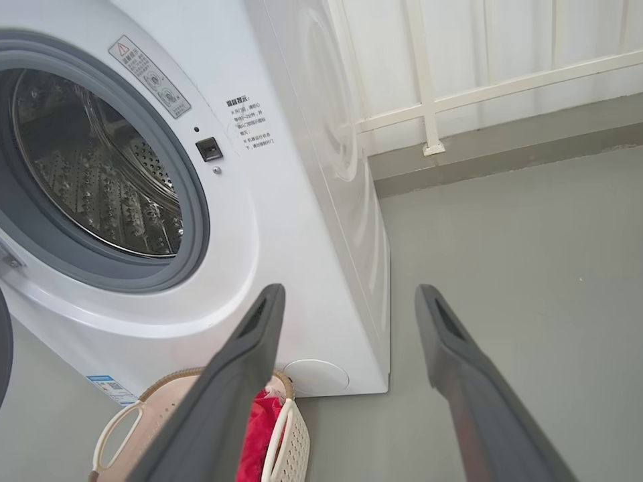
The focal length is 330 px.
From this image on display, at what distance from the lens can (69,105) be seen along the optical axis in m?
0.691

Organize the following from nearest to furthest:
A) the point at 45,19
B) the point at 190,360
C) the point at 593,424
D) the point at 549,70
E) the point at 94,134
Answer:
1. the point at 45,19
2. the point at 593,424
3. the point at 190,360
4. the point at 94,134
5. the point at 549,70

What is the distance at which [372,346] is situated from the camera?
0.485 metres

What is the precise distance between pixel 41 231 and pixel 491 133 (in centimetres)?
129.5

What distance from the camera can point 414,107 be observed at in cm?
117.2

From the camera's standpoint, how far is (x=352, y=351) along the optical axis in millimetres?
480

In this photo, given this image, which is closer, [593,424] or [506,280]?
[593,424]

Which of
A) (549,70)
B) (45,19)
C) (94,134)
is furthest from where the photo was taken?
(549,70)

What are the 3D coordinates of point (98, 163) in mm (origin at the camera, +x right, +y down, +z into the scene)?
(-483, -167, 758)

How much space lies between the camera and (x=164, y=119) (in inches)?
13.84

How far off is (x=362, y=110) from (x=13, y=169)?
3.297 ft

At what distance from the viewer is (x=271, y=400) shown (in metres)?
0.467

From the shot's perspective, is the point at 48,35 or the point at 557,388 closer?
the point at 48,35

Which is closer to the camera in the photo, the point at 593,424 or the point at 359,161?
the point at 593,424

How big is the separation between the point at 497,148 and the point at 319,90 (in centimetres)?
86.6

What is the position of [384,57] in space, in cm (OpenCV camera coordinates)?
(21.0, -60.6, 113.5)

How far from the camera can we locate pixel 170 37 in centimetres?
29.0

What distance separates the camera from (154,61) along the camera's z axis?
320 mm

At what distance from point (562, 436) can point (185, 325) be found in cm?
56.0

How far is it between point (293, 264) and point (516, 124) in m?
1.175

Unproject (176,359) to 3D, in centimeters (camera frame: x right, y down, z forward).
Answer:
(-24.6, 20.2, 56.3)

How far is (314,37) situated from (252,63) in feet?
0.731

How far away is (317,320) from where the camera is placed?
0.451 meters
